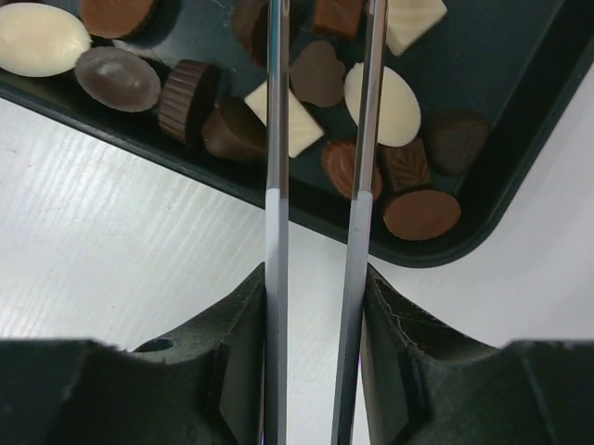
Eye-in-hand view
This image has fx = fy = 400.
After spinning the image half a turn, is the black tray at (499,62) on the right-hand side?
no
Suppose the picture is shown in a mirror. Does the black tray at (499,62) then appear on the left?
yes
